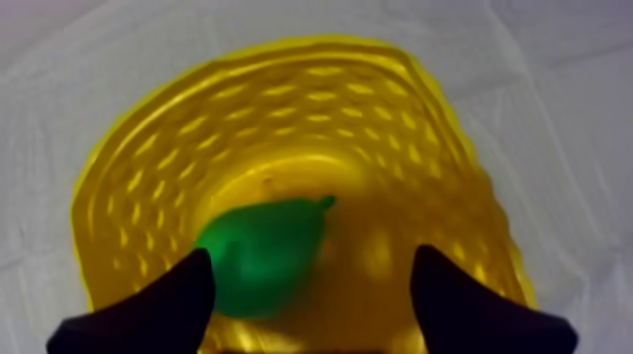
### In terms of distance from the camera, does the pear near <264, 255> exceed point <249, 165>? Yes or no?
No

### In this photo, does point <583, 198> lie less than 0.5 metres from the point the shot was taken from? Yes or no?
Yes

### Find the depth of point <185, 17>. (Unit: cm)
Looks like 29.3 centimetres.

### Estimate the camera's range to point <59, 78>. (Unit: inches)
It's roughly 11.0 inches from the lens.

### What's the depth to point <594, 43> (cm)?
About 29.6 centimetres.

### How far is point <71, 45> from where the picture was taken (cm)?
Maybe 28.9 centimetres.

